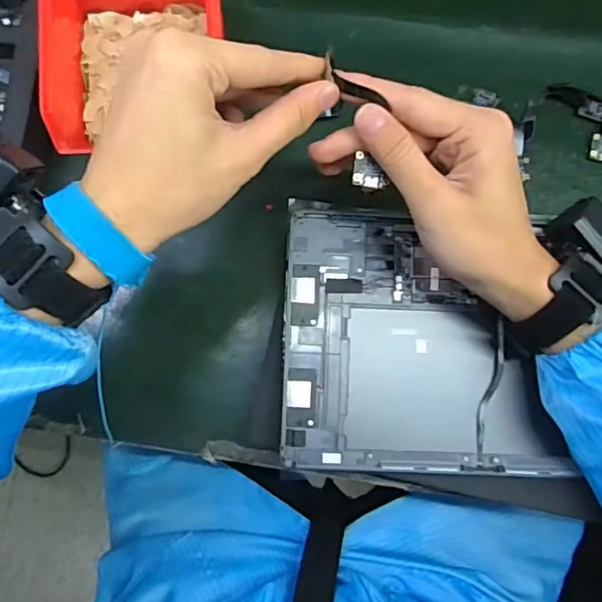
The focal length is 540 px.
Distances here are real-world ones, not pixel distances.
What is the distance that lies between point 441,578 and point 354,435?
223 millimetres

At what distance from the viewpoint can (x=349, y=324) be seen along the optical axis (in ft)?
1.161

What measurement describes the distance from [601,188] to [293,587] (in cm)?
39.0

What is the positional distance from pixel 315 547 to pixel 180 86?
0.392 m

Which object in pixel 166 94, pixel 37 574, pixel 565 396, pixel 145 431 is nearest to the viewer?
pixel 166 94

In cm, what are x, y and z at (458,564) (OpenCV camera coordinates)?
(14.0, 23.4, 47.6)

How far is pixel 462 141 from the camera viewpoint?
0.284 m

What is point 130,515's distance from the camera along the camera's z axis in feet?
1.769

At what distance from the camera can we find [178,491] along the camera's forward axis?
0.527m

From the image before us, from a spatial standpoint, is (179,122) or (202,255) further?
(202,255)

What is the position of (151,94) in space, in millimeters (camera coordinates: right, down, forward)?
(-65, -89, 234)

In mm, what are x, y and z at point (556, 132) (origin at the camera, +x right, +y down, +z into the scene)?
(191, -126, 405)

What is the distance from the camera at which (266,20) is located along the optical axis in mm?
433

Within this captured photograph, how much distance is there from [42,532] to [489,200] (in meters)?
1.115

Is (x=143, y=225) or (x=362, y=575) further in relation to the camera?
(x=362, y=575)

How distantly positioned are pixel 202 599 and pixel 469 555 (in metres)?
0.239

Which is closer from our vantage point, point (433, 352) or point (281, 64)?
point (281, 64)

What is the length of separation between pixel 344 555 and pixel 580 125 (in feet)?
1.313

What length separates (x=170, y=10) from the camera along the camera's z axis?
42.3cm

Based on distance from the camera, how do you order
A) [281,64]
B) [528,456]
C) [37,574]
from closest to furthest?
[281,64]
[528,456]
[37,574]

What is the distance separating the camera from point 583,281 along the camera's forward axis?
0.292 m

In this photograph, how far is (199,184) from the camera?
25.6 cm

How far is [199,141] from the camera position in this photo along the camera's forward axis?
249mm
